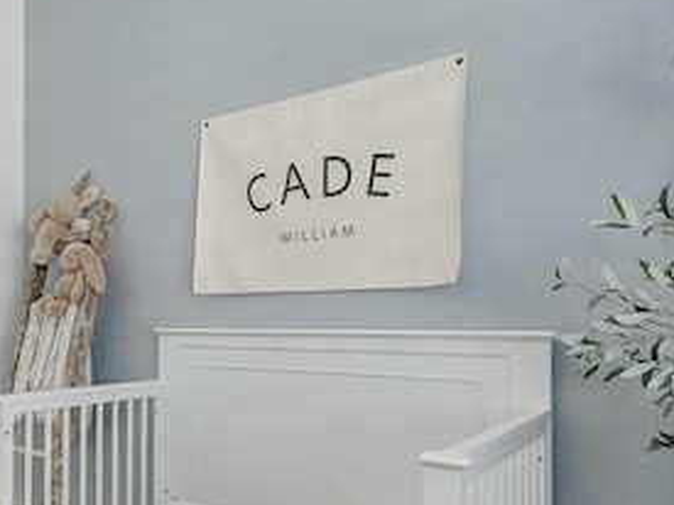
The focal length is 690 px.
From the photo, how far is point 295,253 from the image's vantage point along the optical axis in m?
2.09

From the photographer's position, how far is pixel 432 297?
6.20 ft

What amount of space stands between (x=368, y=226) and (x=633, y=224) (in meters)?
0.80

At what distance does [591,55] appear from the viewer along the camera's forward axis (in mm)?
1777

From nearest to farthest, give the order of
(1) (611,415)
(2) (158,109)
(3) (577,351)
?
(3) (577,351) < (1) (611,415) < (2) (158,109)

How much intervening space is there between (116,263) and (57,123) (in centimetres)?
69

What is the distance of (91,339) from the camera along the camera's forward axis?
2478 mm

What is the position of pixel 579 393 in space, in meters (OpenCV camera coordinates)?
(0.54, 0.33, 1.70)

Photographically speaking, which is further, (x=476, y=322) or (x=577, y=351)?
(x=476, y=322)

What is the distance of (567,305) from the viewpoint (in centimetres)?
172

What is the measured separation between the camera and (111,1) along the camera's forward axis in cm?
262

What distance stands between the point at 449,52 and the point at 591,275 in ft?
2.20

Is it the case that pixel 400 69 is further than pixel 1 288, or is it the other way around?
pixel 1 288

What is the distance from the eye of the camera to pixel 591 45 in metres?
1.78

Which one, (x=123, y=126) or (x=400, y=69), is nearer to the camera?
(x=400, y=69)

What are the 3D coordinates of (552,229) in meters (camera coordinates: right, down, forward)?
(0.49, -0.04, 1.77)

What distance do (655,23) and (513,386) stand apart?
0.85m

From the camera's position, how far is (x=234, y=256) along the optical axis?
7.22 feet

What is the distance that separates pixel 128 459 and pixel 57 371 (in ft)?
1.55

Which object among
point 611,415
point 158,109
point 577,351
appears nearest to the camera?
point 577,351

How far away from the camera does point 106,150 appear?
102 inches

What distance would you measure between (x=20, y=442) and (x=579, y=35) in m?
2.19

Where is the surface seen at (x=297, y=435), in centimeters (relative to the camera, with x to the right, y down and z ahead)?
(-12, 54, 201)
